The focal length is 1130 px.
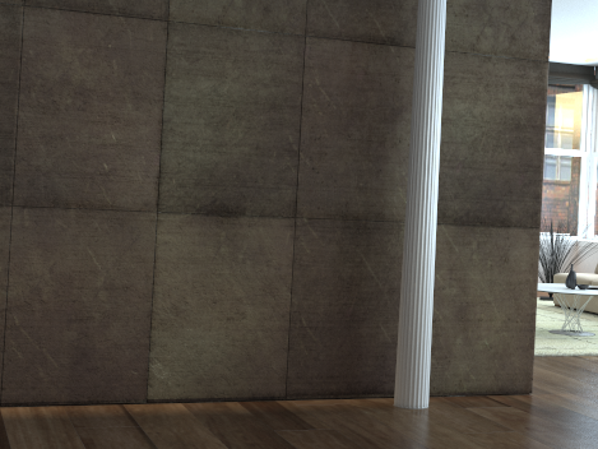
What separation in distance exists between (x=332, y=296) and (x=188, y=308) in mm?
804

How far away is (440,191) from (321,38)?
112 cm

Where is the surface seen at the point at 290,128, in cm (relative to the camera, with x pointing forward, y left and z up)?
(622, 5, 53)

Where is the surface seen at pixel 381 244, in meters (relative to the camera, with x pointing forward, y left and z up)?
(6.41, -0.47, -0.11)

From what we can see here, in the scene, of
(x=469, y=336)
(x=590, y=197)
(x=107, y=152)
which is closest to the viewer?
(x=107, y=152)

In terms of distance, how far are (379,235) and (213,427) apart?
1524 millimetres

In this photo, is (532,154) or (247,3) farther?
(532,154)

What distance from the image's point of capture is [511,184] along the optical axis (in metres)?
6.64

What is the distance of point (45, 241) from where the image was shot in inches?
231

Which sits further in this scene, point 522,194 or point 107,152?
point 522,194

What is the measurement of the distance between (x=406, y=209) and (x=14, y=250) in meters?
2.05

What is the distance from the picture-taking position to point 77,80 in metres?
5.88

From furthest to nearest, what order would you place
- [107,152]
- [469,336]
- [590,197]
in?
1. [590,197]
2. [469,336]
3. [107,152]

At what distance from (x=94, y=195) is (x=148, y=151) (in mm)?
356

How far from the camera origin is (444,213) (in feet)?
21.4

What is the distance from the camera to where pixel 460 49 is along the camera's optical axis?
6501 millimetres

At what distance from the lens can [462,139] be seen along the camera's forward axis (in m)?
6.53

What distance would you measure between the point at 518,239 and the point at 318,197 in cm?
128

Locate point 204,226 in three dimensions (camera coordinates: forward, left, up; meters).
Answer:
(6.11, 0.50, -0.01)

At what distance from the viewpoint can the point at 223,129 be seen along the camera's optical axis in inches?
241

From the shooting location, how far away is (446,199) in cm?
652

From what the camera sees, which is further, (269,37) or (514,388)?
(514,388)

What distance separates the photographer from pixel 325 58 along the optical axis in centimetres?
626
